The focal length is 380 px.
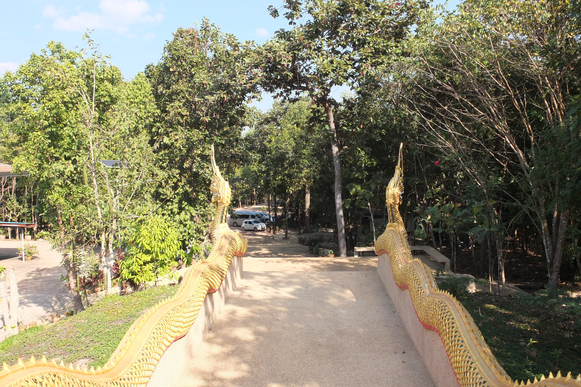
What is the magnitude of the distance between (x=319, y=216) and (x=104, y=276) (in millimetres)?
15673

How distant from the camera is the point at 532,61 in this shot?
6.59 metres

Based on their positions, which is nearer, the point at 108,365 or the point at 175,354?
the point at 108,365

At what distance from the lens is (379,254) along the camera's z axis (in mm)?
7570

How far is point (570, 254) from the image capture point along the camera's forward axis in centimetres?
911

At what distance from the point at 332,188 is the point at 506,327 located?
37.5 ft

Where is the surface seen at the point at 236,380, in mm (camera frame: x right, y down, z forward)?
(-570, 1964, 4020)

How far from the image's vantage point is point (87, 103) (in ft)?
28.2

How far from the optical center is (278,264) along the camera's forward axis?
31.7ft

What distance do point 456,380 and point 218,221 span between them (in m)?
4.55

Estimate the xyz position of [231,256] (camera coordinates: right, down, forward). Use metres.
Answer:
(-0.97, 1.02, 6.21)

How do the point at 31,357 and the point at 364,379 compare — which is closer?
the point at 31,357

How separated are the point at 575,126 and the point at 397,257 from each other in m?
2.85

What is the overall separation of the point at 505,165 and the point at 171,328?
7.52m

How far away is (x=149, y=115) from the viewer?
11805 millimetres

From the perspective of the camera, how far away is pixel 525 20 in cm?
694

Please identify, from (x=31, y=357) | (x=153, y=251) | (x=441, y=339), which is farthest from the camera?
(x=153, y=251)

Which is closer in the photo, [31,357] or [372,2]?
[31,357]

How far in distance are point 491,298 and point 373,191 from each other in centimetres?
682

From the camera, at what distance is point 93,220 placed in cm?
846

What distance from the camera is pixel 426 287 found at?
176 inches

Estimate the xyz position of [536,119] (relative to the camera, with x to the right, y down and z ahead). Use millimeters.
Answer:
(5235, -1568, 8156)

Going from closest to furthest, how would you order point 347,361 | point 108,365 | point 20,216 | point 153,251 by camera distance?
point 108,365 < point 347,361 < point 153,251 < point 20,216
